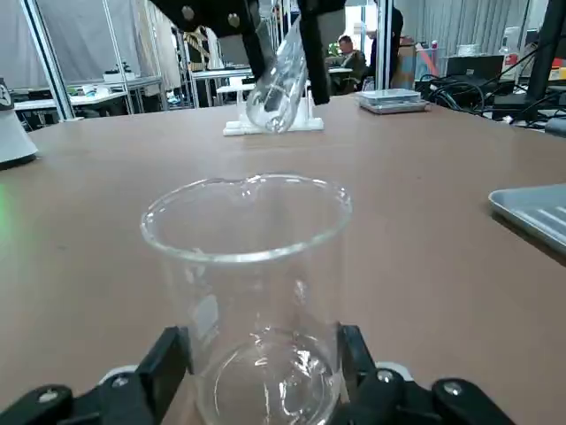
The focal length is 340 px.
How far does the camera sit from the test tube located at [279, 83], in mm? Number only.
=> 282
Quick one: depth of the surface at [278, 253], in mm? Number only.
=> 148
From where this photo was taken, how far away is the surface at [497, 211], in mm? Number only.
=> 311
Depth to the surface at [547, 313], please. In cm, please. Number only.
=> 19.9
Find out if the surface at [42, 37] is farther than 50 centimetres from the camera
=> Yes.
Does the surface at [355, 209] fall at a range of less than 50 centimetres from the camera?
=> Yes.
